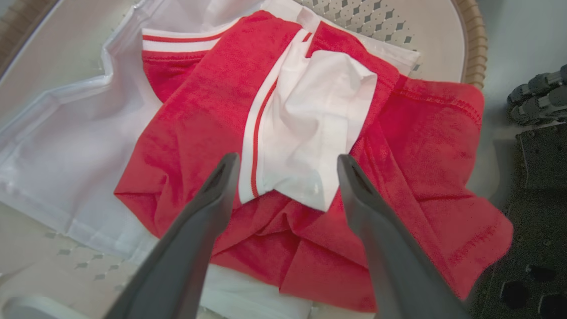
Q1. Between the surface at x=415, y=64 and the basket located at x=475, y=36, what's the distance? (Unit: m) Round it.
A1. ~0.04 metres

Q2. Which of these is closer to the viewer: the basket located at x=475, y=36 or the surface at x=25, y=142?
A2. The surface at x=25, y=142

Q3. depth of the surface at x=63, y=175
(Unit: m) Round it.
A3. ~0.14 metres

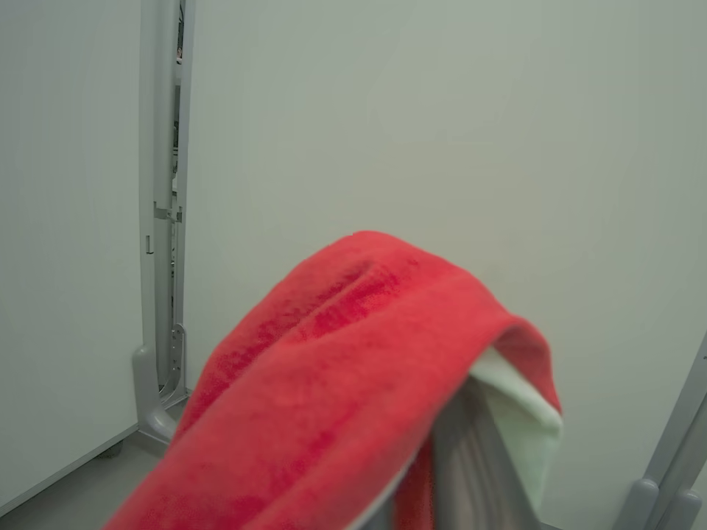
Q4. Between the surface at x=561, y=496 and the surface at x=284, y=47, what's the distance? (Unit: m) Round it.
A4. ~0.85 metres

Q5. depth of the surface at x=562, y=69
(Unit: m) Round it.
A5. ~0.44 metres

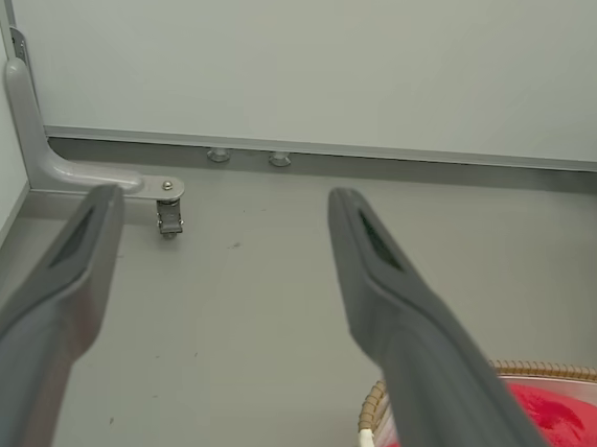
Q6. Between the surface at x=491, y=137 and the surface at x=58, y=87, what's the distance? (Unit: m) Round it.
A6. ~0.61 metres

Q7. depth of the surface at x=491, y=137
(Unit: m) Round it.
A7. ~0.78 metres

